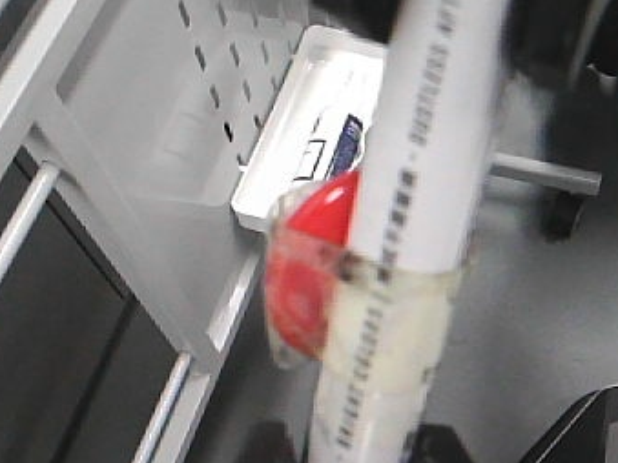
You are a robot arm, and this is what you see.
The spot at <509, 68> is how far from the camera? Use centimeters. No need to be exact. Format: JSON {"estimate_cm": 8}
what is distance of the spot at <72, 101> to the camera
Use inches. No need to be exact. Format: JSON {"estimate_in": 18}
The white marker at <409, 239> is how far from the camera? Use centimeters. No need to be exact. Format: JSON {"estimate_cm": 9}
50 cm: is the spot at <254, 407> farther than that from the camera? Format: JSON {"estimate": true}
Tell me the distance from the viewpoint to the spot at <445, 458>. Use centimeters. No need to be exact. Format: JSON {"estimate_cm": 10}
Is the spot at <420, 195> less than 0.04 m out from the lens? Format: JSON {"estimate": false}
